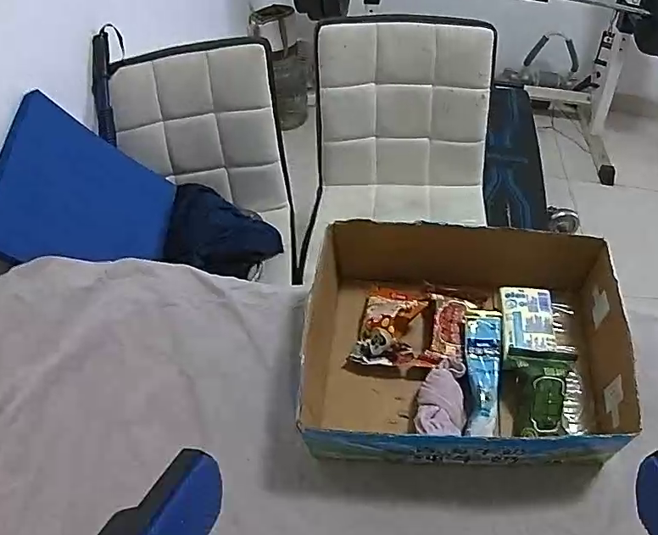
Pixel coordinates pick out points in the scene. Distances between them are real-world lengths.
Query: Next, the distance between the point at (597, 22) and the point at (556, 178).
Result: 72 cm
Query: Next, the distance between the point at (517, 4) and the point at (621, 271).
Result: 114 cm
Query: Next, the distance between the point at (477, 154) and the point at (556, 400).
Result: 78 cm
